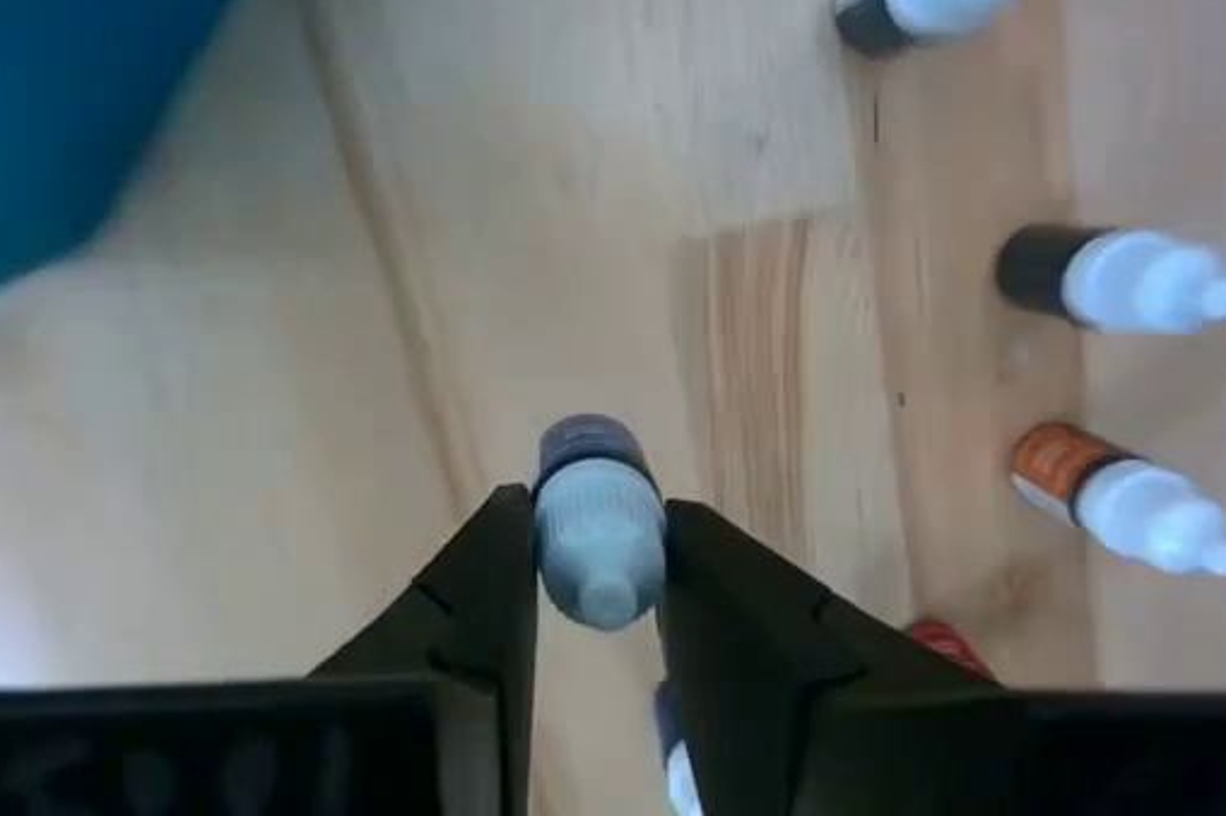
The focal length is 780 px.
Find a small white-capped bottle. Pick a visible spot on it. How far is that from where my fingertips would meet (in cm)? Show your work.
Where the fingertips would meet: at (606, 527), depth ≈ 11.0 cm
Small white-capped bottle: at (1109, 492), depth ≈ 14.5 cm
Ahead = object depth - fingertip depth = 14.5 - 11.0 = 3.5 cm
Right of the fingertips ≈ 9.8 cm
Down from the fingertips ≈ 0.0 cm
Total distance = √(ahead² + right² + down²) = √(3.5² + 9.8² + 0.0²) = 10.4 cm
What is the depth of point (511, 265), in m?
0.165
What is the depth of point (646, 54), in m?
0.155
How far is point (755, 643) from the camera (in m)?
0.073
